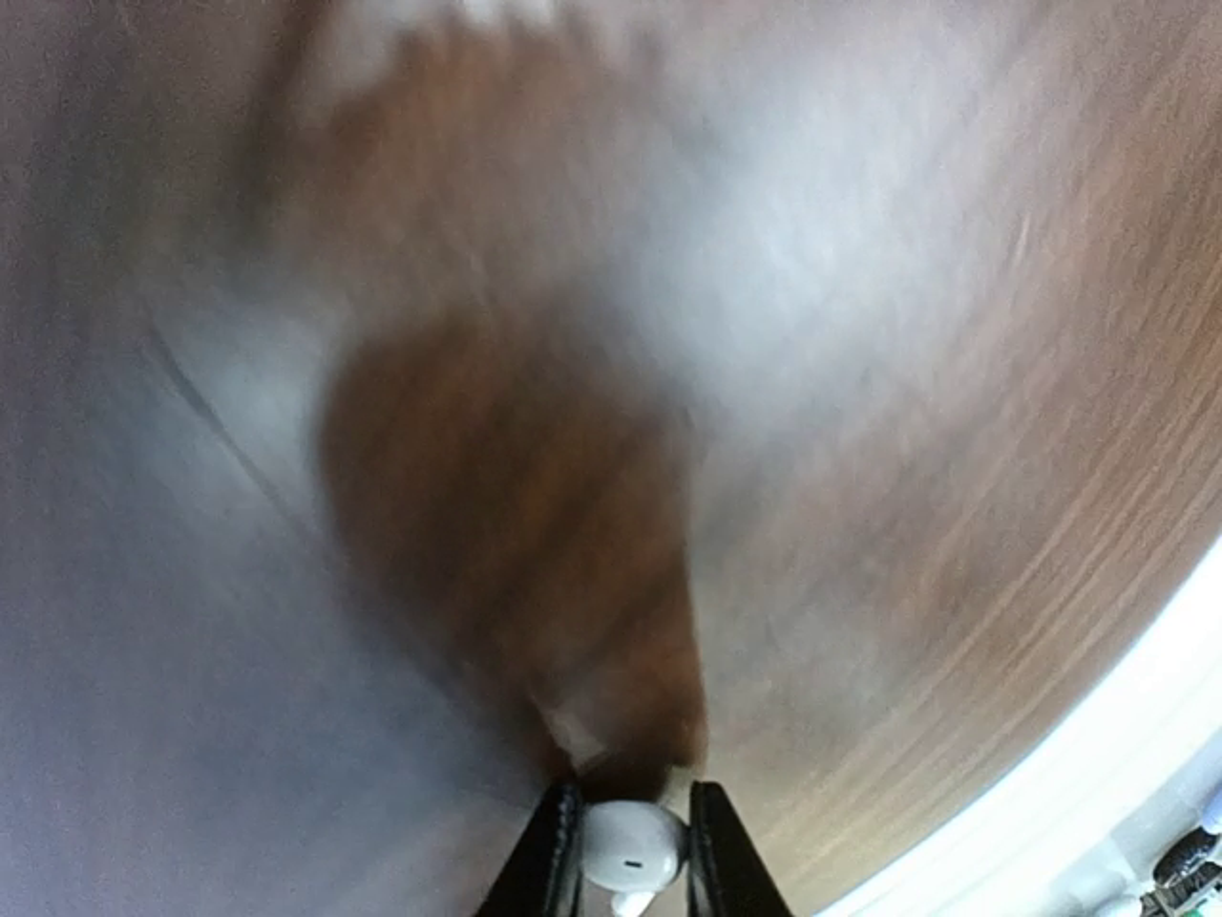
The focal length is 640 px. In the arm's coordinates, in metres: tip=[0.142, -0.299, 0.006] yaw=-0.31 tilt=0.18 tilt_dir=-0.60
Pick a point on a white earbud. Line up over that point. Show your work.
White earbud: pixel (634, 841)
Where the gripper would land: (634, 811)
Gap right in the image ~ -0.001 m
Gap up in the image ~ 0.007 m (measured parallel to the ground, though from here the point appears below the landing spot)
Image right, in the arm's axes = (cos(yaw), sin(yaw)) = (cos(-0.31), sin(-0.31)) = (0.952, -0.305)
Image up, in the arm's axes = (-sin(yaw), cos(yaw)) = (0.305, 0.952)
Move = gap right * image right + gap up * image up = -0.001 * (0.952, -0.305) + 0.007 * (0.305, 0.952) = (0.001, 0.007) m
Target = tip + move = (0.142, -0.299) + (0.001, 0.007) = (0.143, -0.292) m
Distance to move = sqrt(0.001**2 + 0.007**2) = 0.007 m
Lined up before moving (within 0.02 m)? 0.007 < 0.02, so yes
